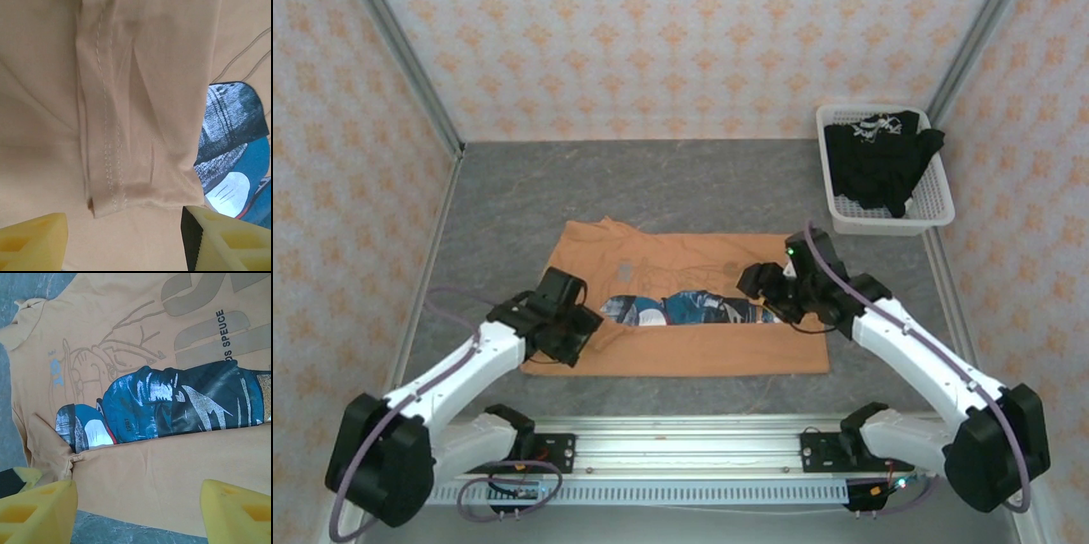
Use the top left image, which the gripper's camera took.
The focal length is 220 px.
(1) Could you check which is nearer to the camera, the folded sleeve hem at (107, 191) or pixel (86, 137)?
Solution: pixel (86, 137)
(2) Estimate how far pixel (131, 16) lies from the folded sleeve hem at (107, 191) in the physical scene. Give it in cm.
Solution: 10 centimeters
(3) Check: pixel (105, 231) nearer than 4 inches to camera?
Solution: no
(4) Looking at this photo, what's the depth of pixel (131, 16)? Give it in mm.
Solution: 103 millimeters
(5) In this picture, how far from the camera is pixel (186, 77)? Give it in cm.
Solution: 13 centimeters
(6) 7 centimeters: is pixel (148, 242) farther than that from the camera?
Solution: yes
